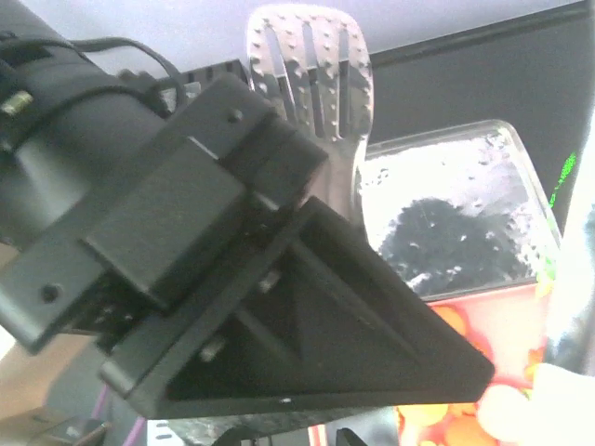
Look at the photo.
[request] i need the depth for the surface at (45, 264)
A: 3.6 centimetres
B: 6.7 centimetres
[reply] B
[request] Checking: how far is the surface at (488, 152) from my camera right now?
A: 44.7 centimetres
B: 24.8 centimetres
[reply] A
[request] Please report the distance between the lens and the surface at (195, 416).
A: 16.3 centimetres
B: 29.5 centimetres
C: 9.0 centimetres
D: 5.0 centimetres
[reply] C
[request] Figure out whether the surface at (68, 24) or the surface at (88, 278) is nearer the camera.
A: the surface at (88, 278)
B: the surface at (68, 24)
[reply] A
